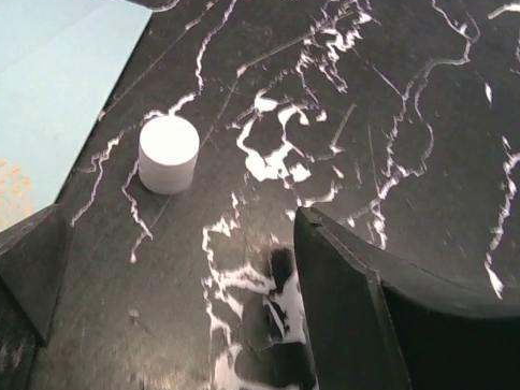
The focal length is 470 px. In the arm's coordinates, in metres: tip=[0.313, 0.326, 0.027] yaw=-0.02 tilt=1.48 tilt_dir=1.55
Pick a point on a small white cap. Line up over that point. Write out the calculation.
Small white cap: at (169, 138)
Going straight down, the gripper lands at: (176, 231)
Gap right in the image ≈ -0.004 m
Gap up in the image ≈ 0.024 m
Image right, in the arm's axes = (cos(yaw), sin(yaw)) = (cos(-0.02), sin(-0.02)) = (1.000, -0.020)
Image up, in the arm's axes = (-sin(yaw), cos(yaw)) = (0.020, 1.000)
Move = gap right · image right + gap up · image up = -0.004 · (1.000, -0.020) + 0.024 · (0.020, 1.000) = (-0.004, 0.024) m
New position = tip + move = (0.313, 0.326) + (-0.004, 0.024) = (0.309, 0.350) m
Distance to move = √((-0.004)² + 0.024²) = 0.024 m
Already lined up (within 0.02 m)? 0.024 ≥ 0.02, so no
